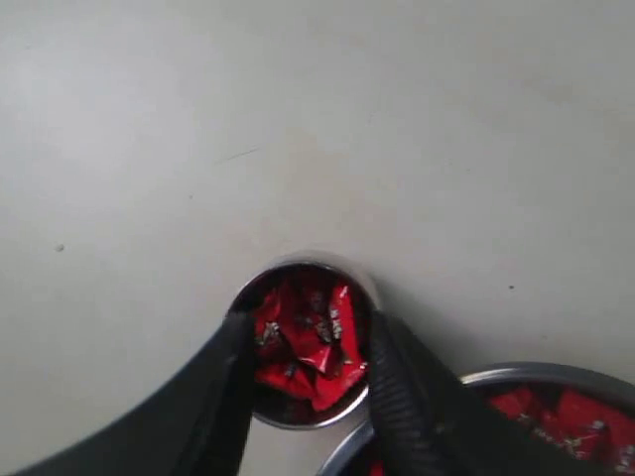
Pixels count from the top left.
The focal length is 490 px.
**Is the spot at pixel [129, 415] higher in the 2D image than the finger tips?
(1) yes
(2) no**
(2)

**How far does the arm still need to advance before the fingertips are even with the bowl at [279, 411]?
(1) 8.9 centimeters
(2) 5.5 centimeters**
(2)

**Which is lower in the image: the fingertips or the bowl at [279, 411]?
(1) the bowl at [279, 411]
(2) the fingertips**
(1)

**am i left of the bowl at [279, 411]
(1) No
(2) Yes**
(1)

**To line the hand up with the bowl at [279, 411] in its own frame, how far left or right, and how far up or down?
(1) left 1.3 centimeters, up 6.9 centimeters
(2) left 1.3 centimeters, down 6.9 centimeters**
(2)

